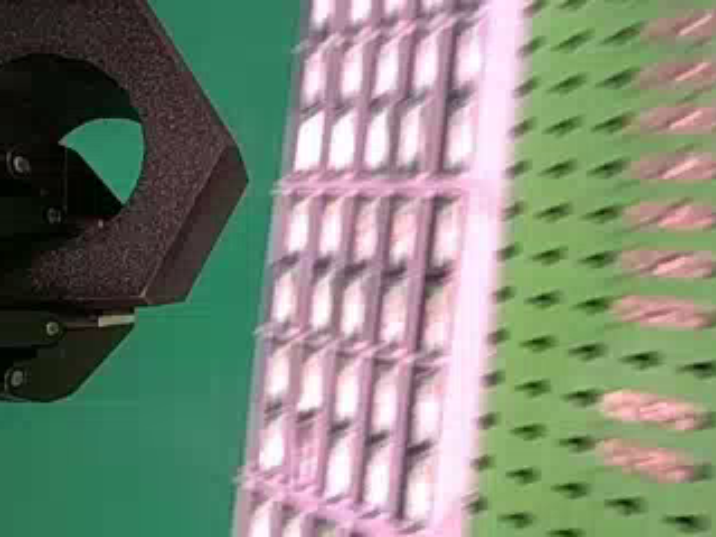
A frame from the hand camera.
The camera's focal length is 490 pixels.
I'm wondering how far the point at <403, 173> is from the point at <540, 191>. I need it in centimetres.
Roughly 18.8 cm.

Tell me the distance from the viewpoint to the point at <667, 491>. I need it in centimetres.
It's about 48.8 cm away.

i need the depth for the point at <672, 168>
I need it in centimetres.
51.1 cm.

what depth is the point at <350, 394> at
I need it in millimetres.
Close to 482 mm.

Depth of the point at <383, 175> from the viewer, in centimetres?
Close to 49.1 cm.

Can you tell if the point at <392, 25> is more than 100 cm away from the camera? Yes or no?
No.

